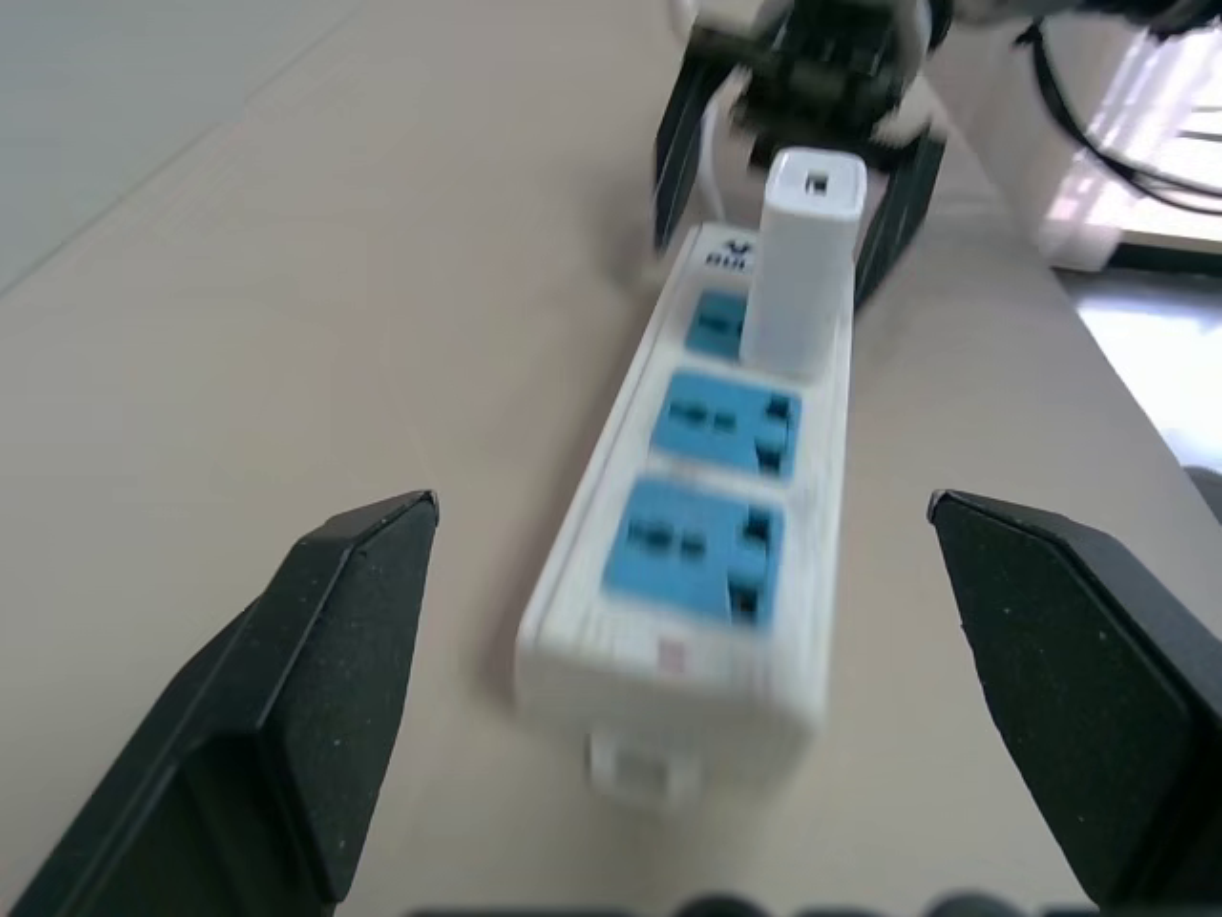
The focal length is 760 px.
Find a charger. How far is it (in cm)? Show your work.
Position in the image: (802, 258)
Edge pixels: (788, 374), (823, 151)
Apparent span = sqrt((823 - 788)**2 + (374 - 151)**2) = 226 px
Physical span ~ 5.5 cm
Distance = focal length * physical span / apparent span = 760 * 5.5 / 226 = 18.5 cm
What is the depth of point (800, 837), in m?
0.151
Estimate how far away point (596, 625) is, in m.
0.140
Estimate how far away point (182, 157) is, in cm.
33.4
